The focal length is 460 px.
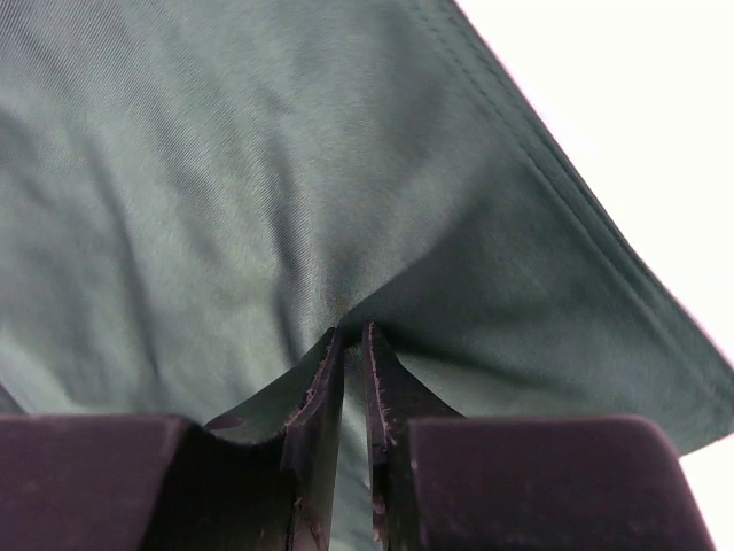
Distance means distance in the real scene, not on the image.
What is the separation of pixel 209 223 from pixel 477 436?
0.131m

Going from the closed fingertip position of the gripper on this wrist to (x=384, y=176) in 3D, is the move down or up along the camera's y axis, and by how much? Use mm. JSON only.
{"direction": "up", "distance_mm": 47}

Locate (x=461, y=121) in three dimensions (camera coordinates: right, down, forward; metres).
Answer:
(0.024, -0.040, 0.116)

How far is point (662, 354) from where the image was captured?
124mm

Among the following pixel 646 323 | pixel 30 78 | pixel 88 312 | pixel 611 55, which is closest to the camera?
pixel 611 55

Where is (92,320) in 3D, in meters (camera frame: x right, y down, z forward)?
(-0.118, 0.018, 0.191)

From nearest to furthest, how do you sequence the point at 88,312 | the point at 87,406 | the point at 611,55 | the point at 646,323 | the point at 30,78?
1. the point at 611,55
2. the point at 646,323
3. the point at 30,78
4. the point at 88,312
5. the point at 87,406

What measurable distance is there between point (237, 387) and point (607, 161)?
5.79 inches

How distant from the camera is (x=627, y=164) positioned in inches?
4.27

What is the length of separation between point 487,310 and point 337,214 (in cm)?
5.2

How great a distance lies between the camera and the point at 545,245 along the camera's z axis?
12.2cm

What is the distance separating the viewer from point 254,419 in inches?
3.21

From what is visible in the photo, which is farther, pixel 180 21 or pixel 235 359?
pixel 235 359

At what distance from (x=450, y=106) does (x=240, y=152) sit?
0.062 m

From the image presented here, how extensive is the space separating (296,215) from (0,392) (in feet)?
0.663

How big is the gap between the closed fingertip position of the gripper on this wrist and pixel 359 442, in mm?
44

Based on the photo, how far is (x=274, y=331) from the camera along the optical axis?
0.522ft

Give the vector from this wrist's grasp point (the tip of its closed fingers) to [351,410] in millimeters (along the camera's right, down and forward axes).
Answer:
(-1, 27, 12)

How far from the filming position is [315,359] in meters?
0.124

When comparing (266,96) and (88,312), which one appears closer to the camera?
(266,96)

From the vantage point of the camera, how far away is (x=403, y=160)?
12.2 centimetres

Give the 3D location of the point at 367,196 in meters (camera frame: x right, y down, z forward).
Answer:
(0.000, -0.023, 0.128)

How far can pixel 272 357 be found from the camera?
6.49 inches

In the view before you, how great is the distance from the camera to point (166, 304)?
0.171 meters

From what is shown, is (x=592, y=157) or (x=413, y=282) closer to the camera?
(x=592, y=157)

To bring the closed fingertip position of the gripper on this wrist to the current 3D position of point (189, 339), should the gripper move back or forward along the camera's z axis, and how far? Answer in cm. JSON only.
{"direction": "forward", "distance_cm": 2.7}

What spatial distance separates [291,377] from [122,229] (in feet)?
0.341
